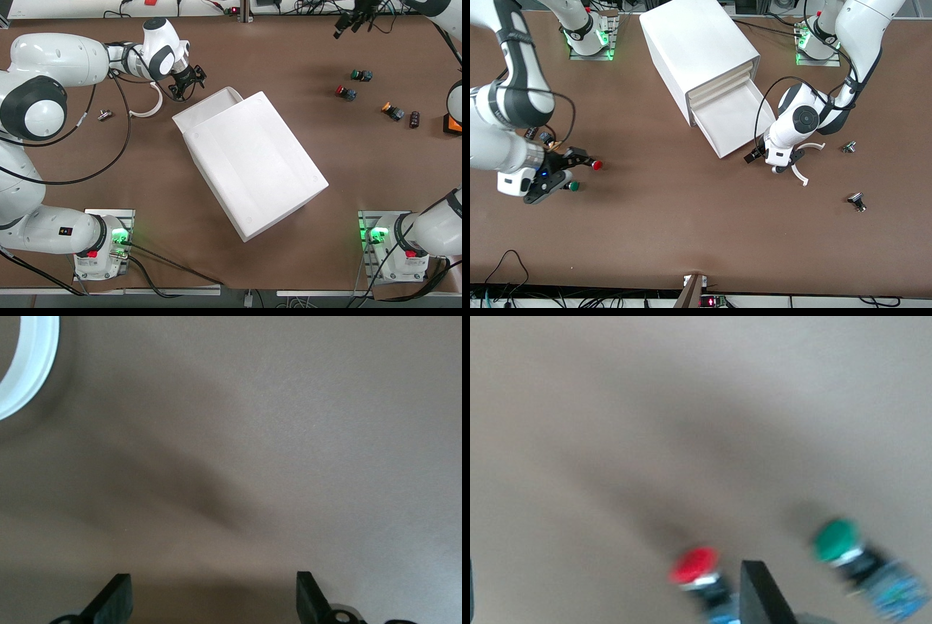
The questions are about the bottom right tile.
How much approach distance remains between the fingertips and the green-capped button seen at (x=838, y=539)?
17.5 centimeters
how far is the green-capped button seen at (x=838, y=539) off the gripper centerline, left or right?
16.3 centimeters right
